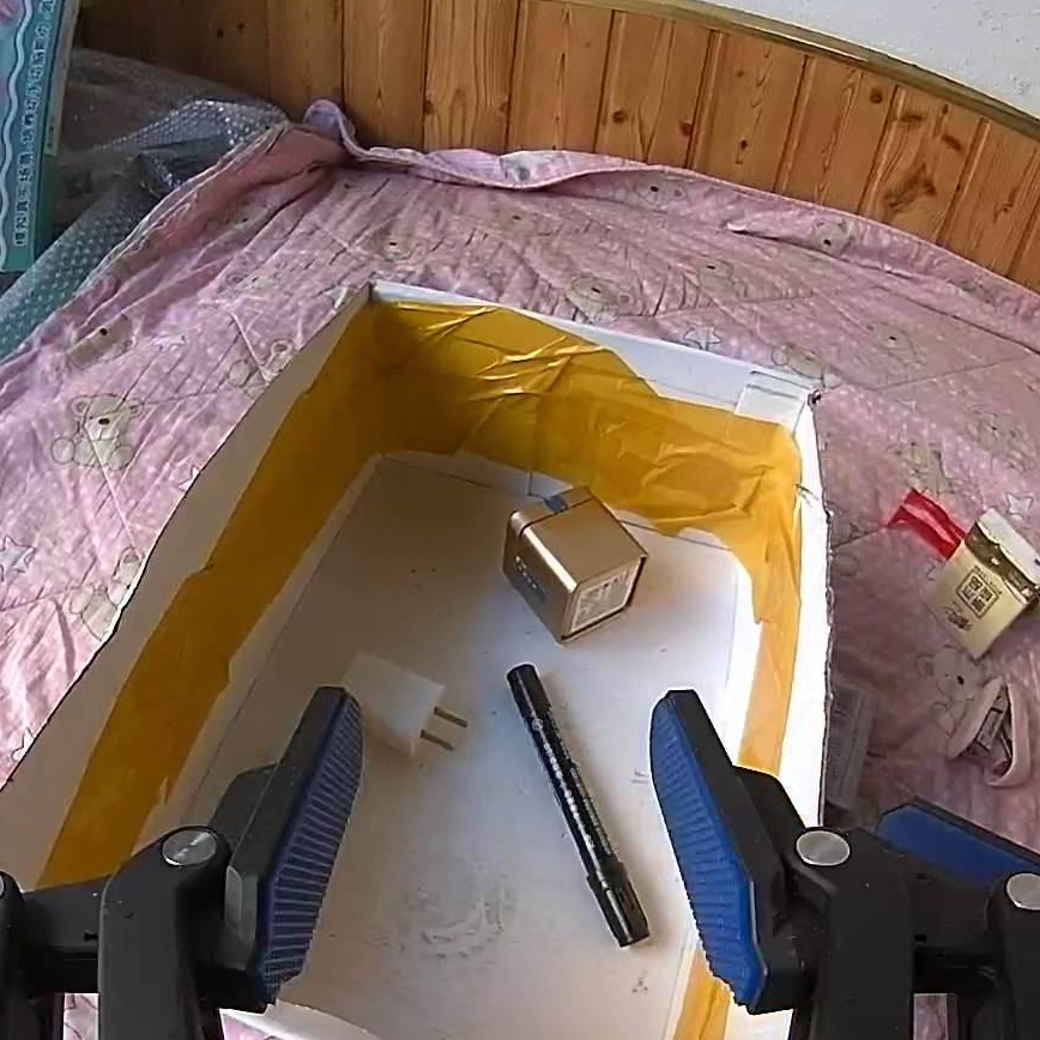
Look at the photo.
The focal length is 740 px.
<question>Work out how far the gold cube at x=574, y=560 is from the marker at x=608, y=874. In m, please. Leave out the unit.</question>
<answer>0.14</answer>
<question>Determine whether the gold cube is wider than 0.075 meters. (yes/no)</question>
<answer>No.</answer>
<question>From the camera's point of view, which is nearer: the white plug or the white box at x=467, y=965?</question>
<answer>white box</answer>
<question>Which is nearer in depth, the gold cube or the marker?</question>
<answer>marker</answer>
